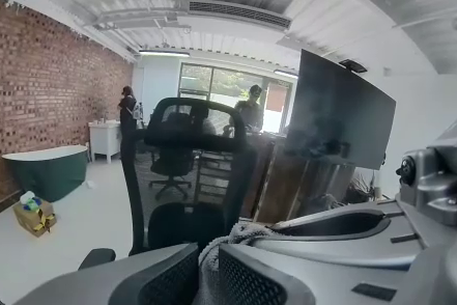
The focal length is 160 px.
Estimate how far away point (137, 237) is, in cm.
53.2
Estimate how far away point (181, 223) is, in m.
0.588
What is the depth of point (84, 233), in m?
1.172
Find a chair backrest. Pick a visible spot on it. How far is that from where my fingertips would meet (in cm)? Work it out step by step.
Where the fingertips would meet: pixel (220, 231), depth: about 11.0 cm
Chair backrest: pixel (197, 211), depth: about 59.5 cm
Ahead = object depth - fingertip depth = 59.5 - 11.0 = 48.5 cm
Right of the fingertips: about -5.8 cm
Down from the fingertips: about 14.8 cm
Straight-line distance = sqrt(ahead^2 + right^2 + down^2) = sqrt(48.5^2 + (-5.8)^2 + 14.8^2) = 51.0 cm
